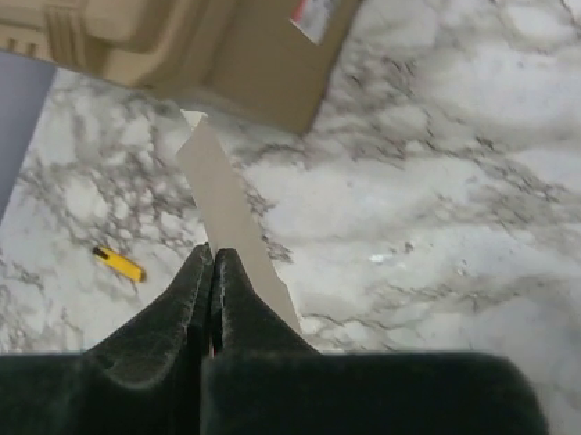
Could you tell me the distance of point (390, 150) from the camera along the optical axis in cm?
43.7

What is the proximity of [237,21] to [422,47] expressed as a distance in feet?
0.52

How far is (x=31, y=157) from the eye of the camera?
0.80m

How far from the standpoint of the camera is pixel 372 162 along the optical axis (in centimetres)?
44.4

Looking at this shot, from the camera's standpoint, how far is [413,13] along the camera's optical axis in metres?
0.45

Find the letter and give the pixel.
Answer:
[232, 208]

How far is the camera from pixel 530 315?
1.162 ft

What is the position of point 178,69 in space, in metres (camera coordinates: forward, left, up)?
(0.339, 0.072, 0.095)

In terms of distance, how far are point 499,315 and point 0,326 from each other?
660 millimetres

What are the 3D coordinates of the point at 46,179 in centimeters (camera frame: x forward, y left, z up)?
(75.1, 35.1, 5.4)

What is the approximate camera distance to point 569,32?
377 mm

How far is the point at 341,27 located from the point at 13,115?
0.60m

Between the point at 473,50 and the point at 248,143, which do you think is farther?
the point at 248,143

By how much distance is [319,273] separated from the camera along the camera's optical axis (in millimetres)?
449

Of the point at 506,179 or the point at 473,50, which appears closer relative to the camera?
the point at 506,179

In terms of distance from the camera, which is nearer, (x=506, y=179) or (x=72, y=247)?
(x=506, y=179)

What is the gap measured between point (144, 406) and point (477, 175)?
379mm

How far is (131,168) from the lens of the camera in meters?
0.64
